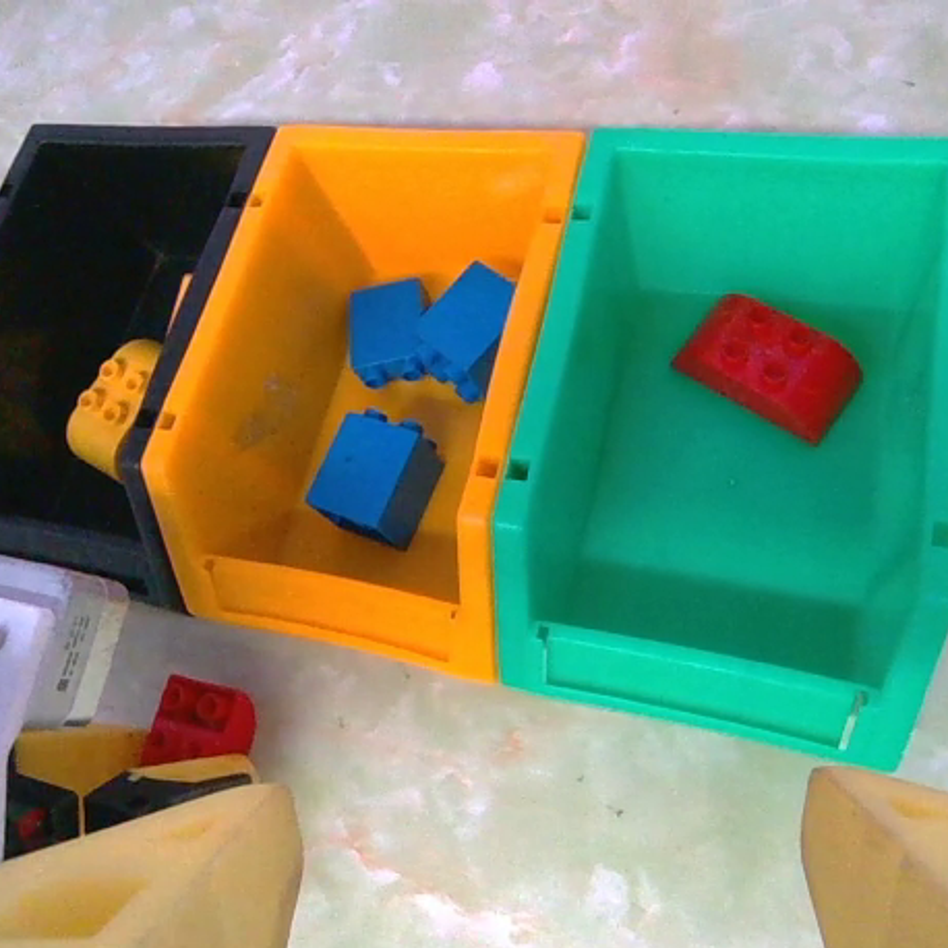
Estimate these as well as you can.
### tool tip to the orange bin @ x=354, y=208, in tool frame
[millimetres] Number only. Positive means left and up and forward.
73, 43, 271

### what sideways move puts the gripper in line with the blue Lego brick @ x=373, y=485? [millimetres] Number only. Count left as positive.
59

### What's the camera's distance to the blue Lego brick @ x=373, y=485? [millimetres] Number only.
290

